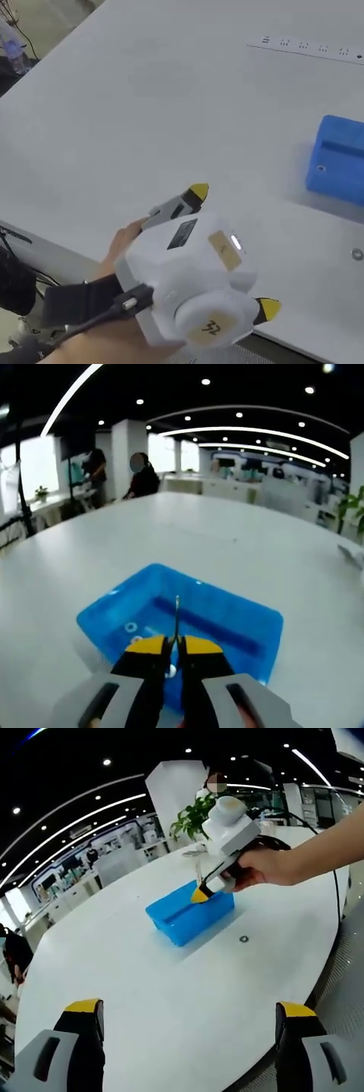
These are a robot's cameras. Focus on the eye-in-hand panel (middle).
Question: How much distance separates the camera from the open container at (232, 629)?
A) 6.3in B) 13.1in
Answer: A

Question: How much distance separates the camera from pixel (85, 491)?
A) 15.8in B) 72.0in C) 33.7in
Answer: B

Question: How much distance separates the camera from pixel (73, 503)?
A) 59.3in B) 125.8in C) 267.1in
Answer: A

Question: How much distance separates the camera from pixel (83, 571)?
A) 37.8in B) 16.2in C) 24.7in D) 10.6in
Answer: D

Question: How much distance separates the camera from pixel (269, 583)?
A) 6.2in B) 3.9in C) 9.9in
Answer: C

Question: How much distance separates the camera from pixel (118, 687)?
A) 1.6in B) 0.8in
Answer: A

